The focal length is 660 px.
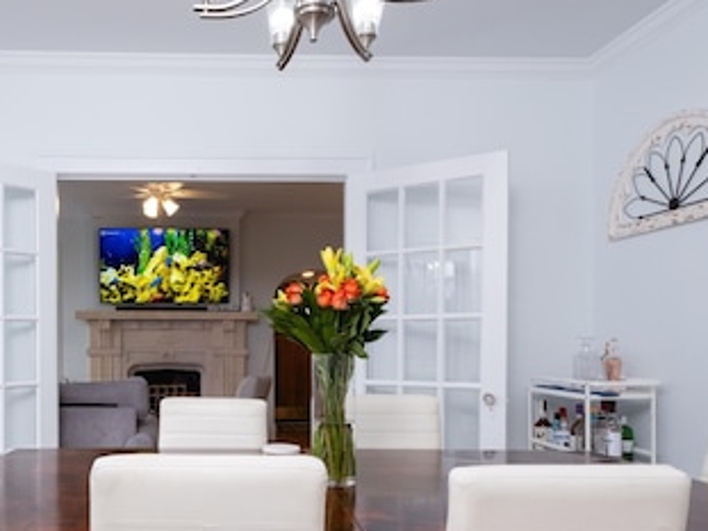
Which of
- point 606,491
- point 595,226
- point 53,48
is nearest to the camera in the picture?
point 606,491

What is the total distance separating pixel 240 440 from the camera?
7.30 feet

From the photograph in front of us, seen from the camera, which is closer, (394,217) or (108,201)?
(394,217)

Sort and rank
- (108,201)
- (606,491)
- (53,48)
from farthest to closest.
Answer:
1. (108,201)
2. (53,48)
3. (606,491)

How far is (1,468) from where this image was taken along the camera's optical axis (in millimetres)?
1771

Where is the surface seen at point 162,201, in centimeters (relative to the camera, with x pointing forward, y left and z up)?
(611, 182, 59)

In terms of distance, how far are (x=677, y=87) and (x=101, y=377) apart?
559cm

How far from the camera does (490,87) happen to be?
3.78m

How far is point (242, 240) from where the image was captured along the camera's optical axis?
7.52 metres

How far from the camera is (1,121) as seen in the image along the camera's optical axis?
3227mm

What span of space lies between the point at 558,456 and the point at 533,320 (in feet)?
4.81

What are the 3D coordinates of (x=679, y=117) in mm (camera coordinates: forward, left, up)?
(3260, -1369, 616)

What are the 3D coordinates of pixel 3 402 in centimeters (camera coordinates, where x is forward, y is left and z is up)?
(293, 171, -66)

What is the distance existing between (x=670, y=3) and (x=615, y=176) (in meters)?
0.78

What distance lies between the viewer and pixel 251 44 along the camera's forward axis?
3299 millimetres

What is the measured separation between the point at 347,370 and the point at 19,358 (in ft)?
6.91

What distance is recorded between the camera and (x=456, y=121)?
3733 millimetres

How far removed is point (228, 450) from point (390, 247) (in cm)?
164

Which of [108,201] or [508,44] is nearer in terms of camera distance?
[508,44]

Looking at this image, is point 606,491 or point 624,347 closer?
point 606,491

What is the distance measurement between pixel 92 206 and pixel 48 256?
3916 millimetres

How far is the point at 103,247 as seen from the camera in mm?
6950

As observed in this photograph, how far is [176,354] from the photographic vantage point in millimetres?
6909
